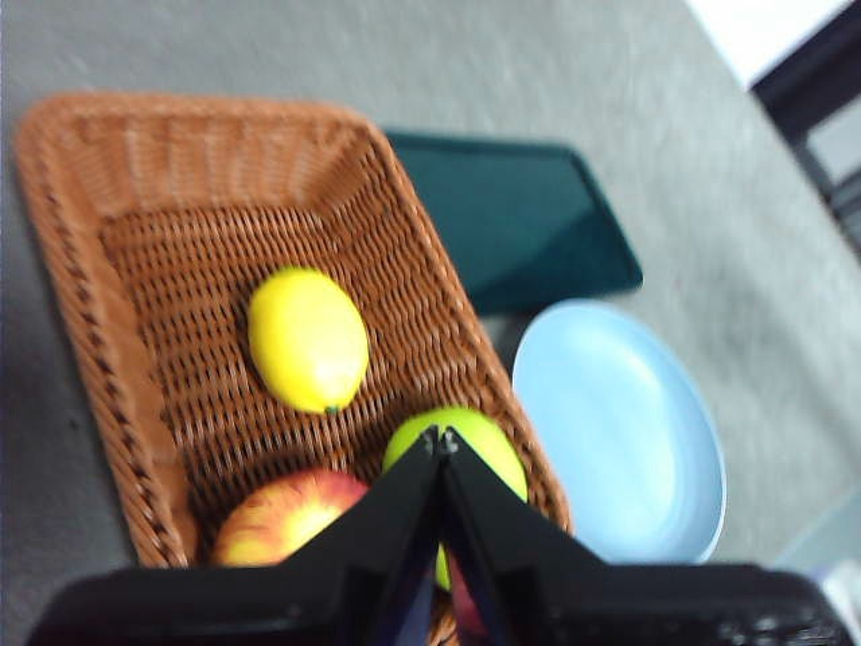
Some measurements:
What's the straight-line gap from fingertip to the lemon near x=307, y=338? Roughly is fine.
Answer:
The lemon near x=307, y=338 is 17 cm away.
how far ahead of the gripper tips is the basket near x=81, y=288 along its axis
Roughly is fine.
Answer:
The basket near x=81, y=288 is 12 cm ahead.
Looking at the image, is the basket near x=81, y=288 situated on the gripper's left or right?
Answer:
From what I can see, left.
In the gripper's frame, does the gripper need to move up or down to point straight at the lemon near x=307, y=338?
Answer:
Move down.
